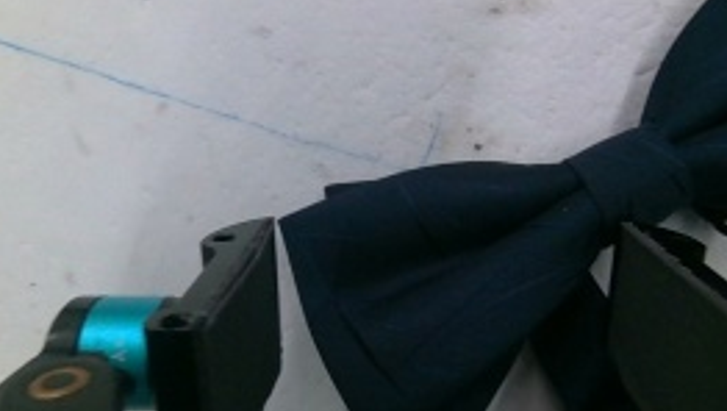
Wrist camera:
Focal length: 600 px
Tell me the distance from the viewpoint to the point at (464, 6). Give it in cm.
12.7 cm, roughly.
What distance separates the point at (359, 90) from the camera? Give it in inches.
It's about 5.1 in away.
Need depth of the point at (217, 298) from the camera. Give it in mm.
I'd estimate 74 mm.
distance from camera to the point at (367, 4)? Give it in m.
The point at (367, 4) sits about 0.131 m away.
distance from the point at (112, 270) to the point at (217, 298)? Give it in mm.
Close to 72 mm.
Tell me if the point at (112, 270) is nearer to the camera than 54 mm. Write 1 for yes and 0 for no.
0
